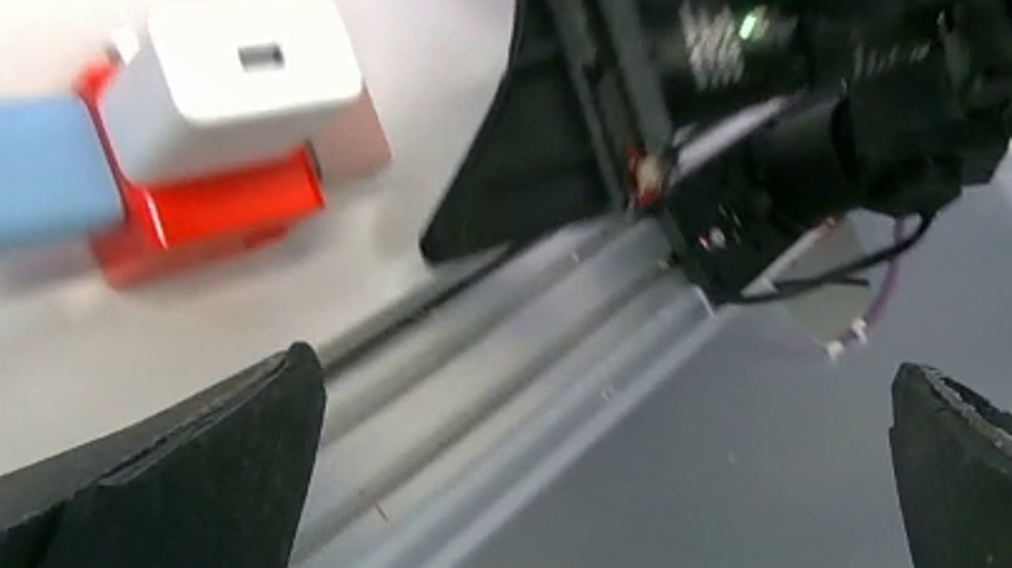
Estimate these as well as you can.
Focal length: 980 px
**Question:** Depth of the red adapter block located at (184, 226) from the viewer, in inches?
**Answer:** 11.5

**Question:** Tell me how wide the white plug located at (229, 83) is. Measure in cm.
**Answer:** 7.0

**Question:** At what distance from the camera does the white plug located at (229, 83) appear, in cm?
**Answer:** 25.5

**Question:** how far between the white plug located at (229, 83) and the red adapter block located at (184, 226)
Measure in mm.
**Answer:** 59

